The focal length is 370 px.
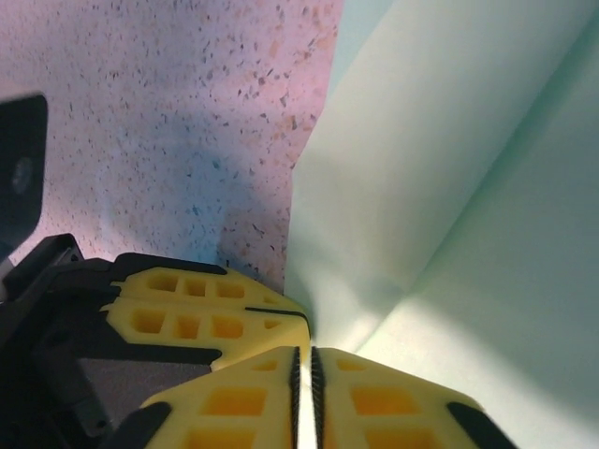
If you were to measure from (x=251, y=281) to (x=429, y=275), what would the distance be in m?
0.066

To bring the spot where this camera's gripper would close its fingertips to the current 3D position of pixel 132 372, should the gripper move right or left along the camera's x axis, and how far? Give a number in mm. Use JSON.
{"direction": "left", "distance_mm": 45}

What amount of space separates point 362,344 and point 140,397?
0.225ft

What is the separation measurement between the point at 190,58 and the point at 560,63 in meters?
0.130

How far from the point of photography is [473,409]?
0.198ft

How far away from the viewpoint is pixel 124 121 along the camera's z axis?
194 mm

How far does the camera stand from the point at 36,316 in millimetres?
104

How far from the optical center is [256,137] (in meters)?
0.135

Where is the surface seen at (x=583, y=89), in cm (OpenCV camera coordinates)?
(5.9, -2.9, 7.5)

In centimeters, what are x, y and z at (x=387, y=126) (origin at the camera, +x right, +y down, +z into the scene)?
(2.4, -2.9, 10.3)

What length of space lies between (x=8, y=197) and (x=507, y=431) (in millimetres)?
146

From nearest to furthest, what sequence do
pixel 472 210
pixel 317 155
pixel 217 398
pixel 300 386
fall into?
pixel 217 398
pixel 472 210
pixel 317 155
pixel 300 386

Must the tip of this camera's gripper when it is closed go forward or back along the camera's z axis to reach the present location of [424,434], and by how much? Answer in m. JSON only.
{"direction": "back", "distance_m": 0.036}

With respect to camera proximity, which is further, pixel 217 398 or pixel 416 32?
pixel 416 32

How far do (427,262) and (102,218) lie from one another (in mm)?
207

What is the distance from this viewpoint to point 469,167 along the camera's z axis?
0.092 meters

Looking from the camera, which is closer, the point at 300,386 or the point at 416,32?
the point at 416,32

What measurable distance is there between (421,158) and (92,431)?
0.123 metres

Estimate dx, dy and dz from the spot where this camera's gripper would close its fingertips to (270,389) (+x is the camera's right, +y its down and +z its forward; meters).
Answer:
(-0.007, -0.005, -0.026)

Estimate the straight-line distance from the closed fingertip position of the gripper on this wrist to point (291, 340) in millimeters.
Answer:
29

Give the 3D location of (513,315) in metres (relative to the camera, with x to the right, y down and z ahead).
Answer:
(0.053, 0.022, 0.091)

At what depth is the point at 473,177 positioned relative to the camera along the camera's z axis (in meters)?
0.091

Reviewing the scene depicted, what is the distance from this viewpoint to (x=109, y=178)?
0.708 feet

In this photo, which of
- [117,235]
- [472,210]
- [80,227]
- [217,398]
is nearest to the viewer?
[217,398]

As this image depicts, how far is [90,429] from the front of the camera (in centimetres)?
10.6

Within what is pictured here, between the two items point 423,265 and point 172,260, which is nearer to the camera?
point 423,265

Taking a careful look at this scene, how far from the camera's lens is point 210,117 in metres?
0.149
